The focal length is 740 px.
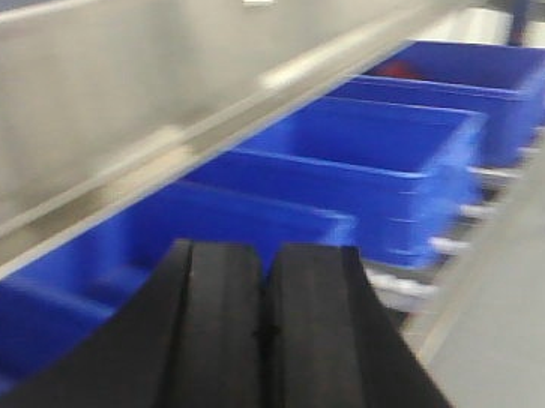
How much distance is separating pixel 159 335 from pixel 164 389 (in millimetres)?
11

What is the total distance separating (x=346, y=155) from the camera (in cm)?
150.9

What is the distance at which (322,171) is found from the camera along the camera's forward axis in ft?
3.950

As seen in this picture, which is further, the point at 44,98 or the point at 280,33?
the point at 280,33

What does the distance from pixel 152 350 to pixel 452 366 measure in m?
1.449

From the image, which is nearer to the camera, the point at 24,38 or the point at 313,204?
the point at 24,38

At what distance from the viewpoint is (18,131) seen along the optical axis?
25.7 centimetres

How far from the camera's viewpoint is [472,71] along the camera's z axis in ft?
5.872

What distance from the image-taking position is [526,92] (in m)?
1.610

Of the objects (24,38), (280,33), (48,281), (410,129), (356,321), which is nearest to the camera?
(356,321)

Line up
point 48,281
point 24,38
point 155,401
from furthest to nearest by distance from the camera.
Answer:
point 48,281 → point 24,38 → point 155,401

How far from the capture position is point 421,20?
2.075ft

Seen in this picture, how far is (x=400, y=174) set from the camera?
45.79 inches

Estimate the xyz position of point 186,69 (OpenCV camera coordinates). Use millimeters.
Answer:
(-39, -61, 330)

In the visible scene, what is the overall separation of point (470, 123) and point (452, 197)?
0.475ft

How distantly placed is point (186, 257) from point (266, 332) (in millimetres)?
21

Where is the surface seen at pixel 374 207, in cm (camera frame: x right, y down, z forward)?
(16.4, 0.5, 120.8)

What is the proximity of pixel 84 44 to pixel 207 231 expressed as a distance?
888 mm

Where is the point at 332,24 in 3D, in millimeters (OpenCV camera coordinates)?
(39, -117, 478)

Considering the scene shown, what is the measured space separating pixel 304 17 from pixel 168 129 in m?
0.149

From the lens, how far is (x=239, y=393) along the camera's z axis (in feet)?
0.289

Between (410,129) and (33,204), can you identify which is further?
(410,129)

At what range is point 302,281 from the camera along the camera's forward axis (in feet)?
0.361
